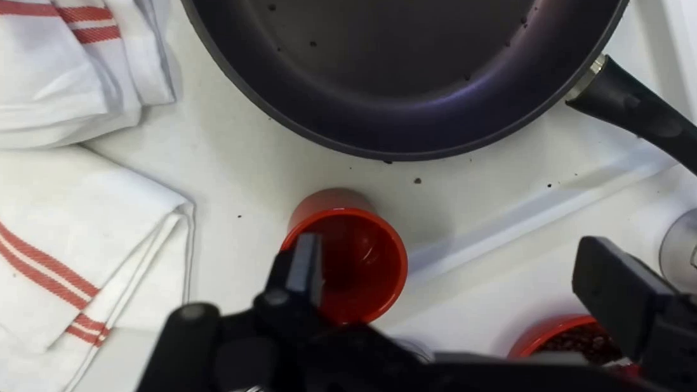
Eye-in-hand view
Measured in 3D, the distance from the spot at (583, 352) to the red cup at (358, 257) is 22.5 cm.
From the lens, the spot at (112, 344) is about 40.8 cm away.
Out of the spot at (557, 1) and the red cup at (358, 257), closest to the camera is the spot at (557, 1).
Seen from the camera, the spot at (266, 300) lies at a depth of 11.6 cm.
The depth at the spot at (477, 375) is 9.3 cm.
The spot at (583, 352) sits 41.9 cm from the camera.
In this image, the depth of the spot at (230, 148) is roughly 37.2 cm.
